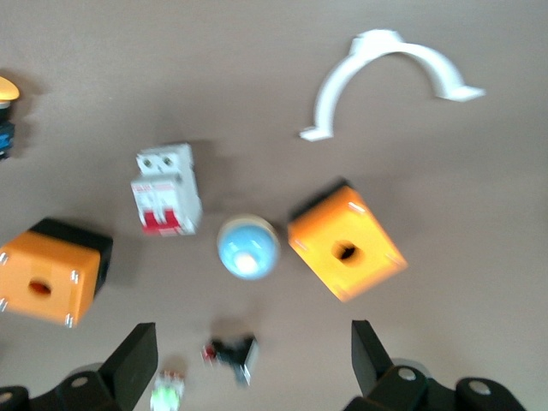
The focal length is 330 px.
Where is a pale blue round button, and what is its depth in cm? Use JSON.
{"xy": [248, 247], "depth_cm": 32.8}
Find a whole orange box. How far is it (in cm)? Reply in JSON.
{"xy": [346, 241], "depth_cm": 29.4}
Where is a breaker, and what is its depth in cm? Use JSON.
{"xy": [167, 189], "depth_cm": 27.4}
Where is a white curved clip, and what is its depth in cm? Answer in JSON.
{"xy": [379, 42], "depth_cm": 27.0}
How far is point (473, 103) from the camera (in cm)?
30.4
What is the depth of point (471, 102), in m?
0.30
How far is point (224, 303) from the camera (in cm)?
40.7
